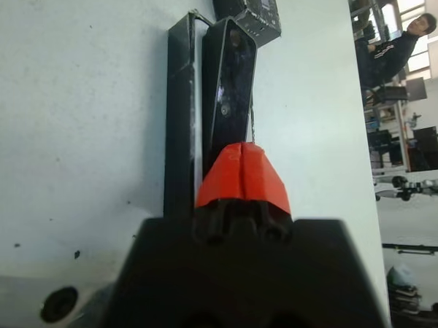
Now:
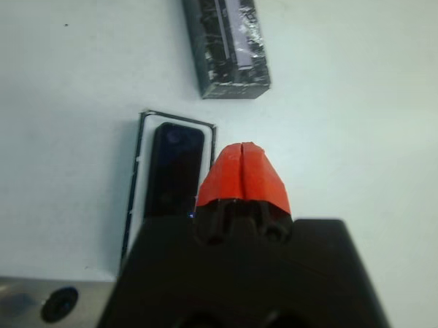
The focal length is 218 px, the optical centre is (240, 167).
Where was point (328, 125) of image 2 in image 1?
[302, 90]
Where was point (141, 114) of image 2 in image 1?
[190, 14]
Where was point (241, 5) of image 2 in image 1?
out of view
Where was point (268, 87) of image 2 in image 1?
[279, 34]
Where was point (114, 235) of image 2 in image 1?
[155, 165]
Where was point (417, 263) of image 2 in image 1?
[353, 213]
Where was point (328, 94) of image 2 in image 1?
[300, 64]
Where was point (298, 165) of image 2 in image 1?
[289, 121]
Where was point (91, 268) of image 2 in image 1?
[132, 205]
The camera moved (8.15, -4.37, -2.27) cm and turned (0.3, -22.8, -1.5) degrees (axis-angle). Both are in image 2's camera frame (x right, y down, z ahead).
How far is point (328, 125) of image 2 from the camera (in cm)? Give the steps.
Match in image 1: (302, 90)
Lens distortion: small
Corrected for the turn = (302, 90) rotated by (-0.3, 22.8, 1.5) degrees = (417, 77)
Shift in x = 417 - 328 = 89 px
Pixels from centre = 417 - 240 = 177 px
Depth = (focal length * move right - pixels from centre * move ahead) / shift = (218 * 8.15 - 177 * (-2.27)) / 89 = (1776.7 - (-401.79)) / 89 = 2178.49 / 89 = 24.5 cm
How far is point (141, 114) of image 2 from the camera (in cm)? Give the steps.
Match in image 1: (190, 14)
Lens distortion: small
Corrected for the turn = (190, 14) rotated by (-0.3, 22.8, 1.5) degrees = (282, 17)
Shift in x = 282 - 141 = 141 px
Pixels from centre = 282 - 240 = 42 px
Depth = (focal length * move right - pixels from centre * move ahead) / shift = (218 * 8.15 - 42 * (-2.27)) / 141 = (1776.7 - (-95.34)) / 141 = 1872.04 / 141 = 13.3 cm
